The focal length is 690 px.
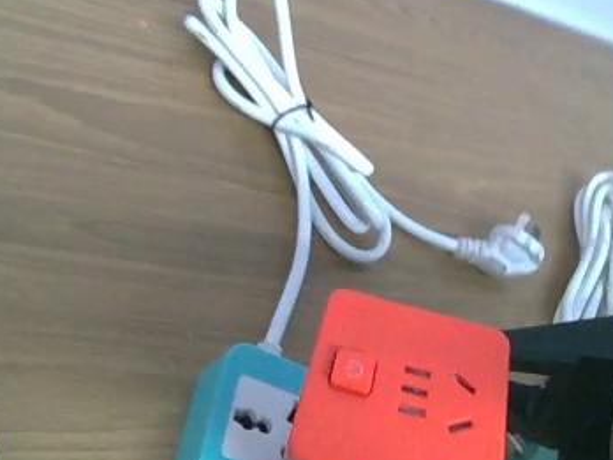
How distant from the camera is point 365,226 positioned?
0.381 meters

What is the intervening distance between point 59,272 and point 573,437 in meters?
0.209

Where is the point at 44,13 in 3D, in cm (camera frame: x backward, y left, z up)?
(-35.9, 14.0, 11.6)

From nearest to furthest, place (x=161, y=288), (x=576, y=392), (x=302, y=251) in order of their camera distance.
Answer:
(x=576, y=392)
(x=161, y=288)
(x=302, y=251)

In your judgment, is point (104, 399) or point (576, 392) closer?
point (576, 392)

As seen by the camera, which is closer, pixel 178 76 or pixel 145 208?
pixel 145 208

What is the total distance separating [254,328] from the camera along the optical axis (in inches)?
13.06

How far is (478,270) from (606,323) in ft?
0.638

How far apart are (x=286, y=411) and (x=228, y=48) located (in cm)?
19.6

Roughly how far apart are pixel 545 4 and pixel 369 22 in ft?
0.833

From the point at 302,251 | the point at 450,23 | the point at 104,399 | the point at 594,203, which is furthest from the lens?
the point at 450,23

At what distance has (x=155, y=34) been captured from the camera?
1.284 feet

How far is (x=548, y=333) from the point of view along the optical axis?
0.771 ft

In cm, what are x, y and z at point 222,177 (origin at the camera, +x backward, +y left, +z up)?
(-36.6, 4.4, 2.8)

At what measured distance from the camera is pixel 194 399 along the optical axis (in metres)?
0.295

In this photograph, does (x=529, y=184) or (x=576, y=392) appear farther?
(x=529, y=184)

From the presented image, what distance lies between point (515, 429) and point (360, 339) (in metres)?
0.058

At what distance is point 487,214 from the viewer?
1.514ft

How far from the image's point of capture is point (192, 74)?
391mm

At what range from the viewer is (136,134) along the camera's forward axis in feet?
1.151

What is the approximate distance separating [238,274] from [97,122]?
0.104 m

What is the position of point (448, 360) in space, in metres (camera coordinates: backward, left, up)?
(-0.213, -0.043, -0.039)

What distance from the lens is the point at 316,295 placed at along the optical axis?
1.177ft
